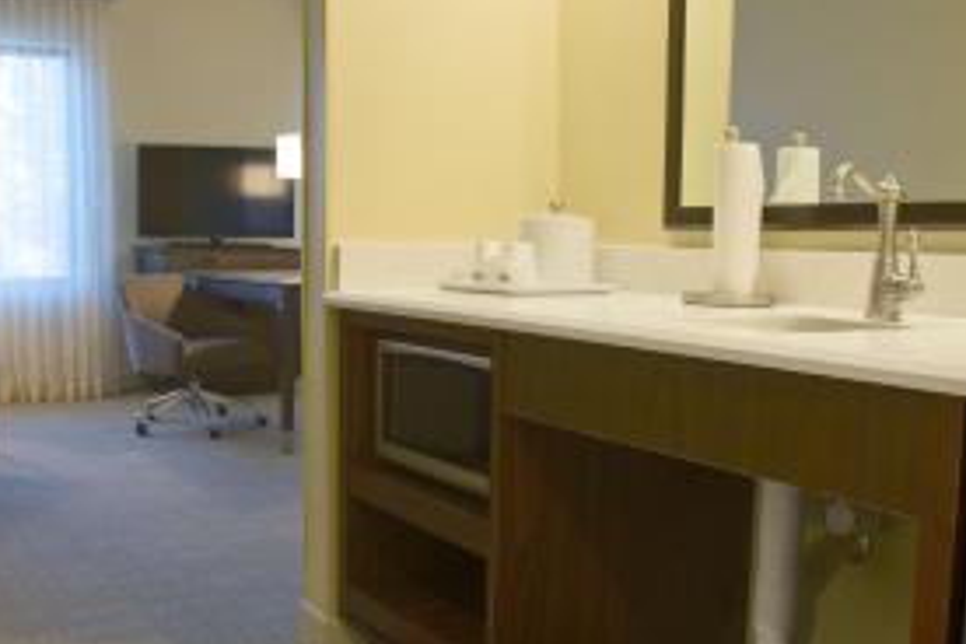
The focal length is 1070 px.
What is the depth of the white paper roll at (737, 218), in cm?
187.7
